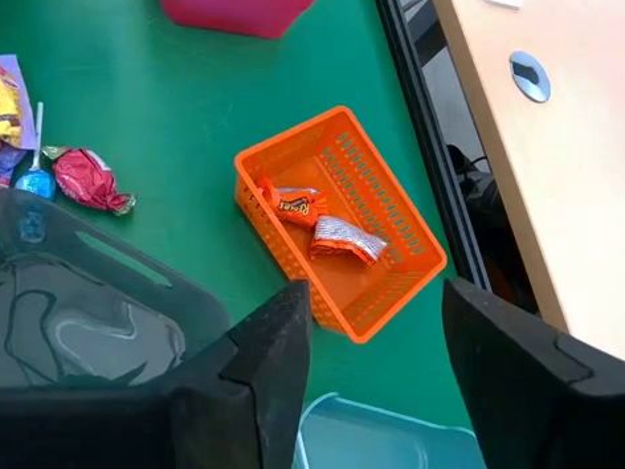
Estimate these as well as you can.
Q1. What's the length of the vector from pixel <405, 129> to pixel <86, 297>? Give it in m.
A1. about 0.330 m

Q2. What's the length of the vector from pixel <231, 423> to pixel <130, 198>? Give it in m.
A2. about 0.271 m

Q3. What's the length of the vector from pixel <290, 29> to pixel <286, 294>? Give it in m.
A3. about 0.386 m

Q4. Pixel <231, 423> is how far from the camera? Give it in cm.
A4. about 5.1 cm

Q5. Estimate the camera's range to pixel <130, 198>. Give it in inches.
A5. about 11.6 in

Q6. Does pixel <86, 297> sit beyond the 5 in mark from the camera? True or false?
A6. true

